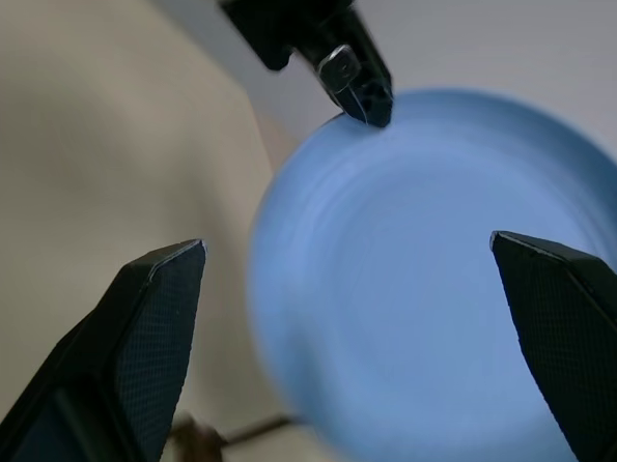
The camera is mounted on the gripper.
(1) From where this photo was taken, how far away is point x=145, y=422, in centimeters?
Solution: 6.6 cm
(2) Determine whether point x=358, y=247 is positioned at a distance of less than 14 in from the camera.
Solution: yes
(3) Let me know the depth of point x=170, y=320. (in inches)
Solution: 3.1 in
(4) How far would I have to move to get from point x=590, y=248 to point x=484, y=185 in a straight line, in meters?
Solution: 0.057 m
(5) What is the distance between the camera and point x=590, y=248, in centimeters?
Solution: 18.4 cm
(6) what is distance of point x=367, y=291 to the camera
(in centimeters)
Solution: 20.3 cm
